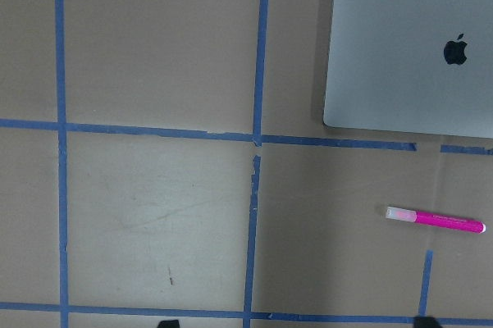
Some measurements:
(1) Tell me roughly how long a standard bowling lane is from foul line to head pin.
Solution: A standard bowling lane is about 18 metres (60 feet) from the foul line to the head pin.
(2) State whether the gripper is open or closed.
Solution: Open, with dark tips far apart
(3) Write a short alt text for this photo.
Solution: Laptop and pink marker on a taped surface
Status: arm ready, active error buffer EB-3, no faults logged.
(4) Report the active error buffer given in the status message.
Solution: EB-3
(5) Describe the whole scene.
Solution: A flat greyish-beige surface is divided into a grid by strips of blue tape. A silver laptop with a dark apple logo lies partly in view at the top right, and a bright pink pen or marker with a pale end lies below it. Small dark tips, likely the gripper's, show at the bottom edge.
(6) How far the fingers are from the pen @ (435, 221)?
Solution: 39.4 centimetres.
